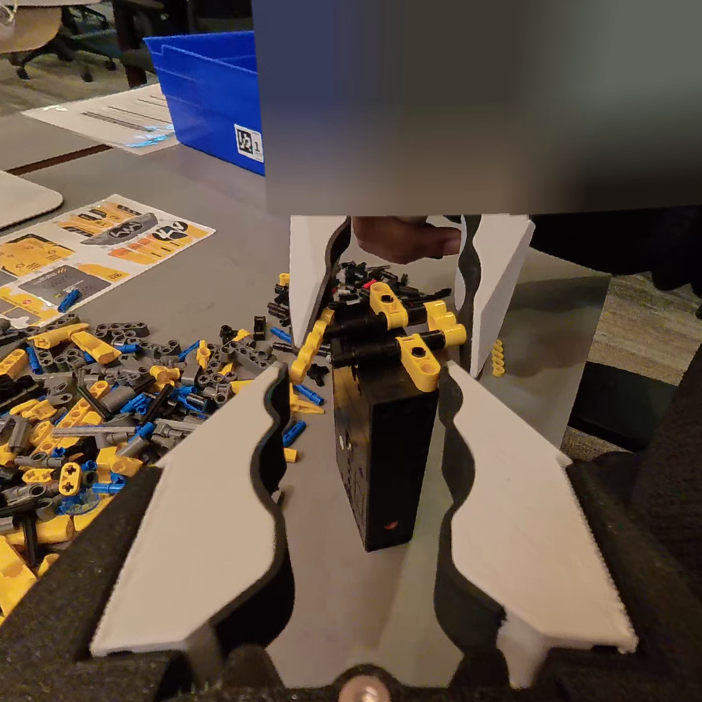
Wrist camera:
* **camera-to-surface at (8, 384) distance:** 27 centimeters
* **camera-to-surface at (171, 632) distance:** 6 centimeters
* **camera-to-surface at (318, 636) distance:** 18 centimeters
* **camera-to-surface at (33, 605) distance:** 6 centimeters
* **camera-to-surface at (136, 46) distance:** 235 centimeters
* **camera-to-surface at (419, 266) distance:** 44 centimeters
* **the surface at (419, 317) camera distance:** 17 centimeters
* **3D distance between the surface at (318, 636) and the surface at (419, 266):** 33 centimeters
